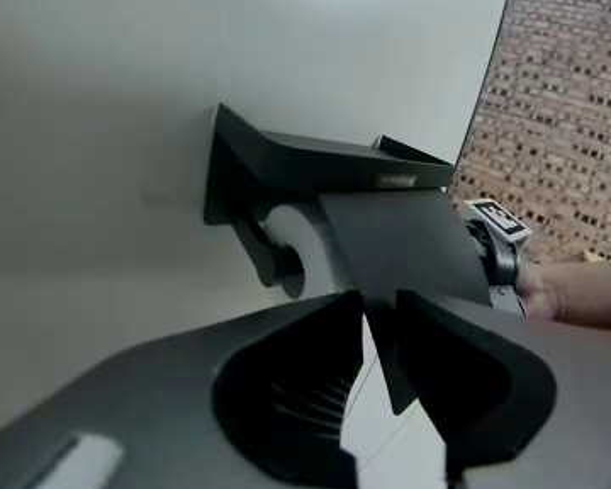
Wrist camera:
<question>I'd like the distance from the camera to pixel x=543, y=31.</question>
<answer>Close to 100.2 cm.</answer>
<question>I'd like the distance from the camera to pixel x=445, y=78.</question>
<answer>Close to 25.6 cm.</answer>
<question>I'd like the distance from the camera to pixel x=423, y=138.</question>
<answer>Close to 29.5 cm.</answer>
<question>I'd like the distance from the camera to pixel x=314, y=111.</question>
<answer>Close to 20.1 cm.</answer>
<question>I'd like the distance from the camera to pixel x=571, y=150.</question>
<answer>Close to 107.7 cm.</answer>
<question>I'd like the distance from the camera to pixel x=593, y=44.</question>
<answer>Close to 71.2 cm.</answer>
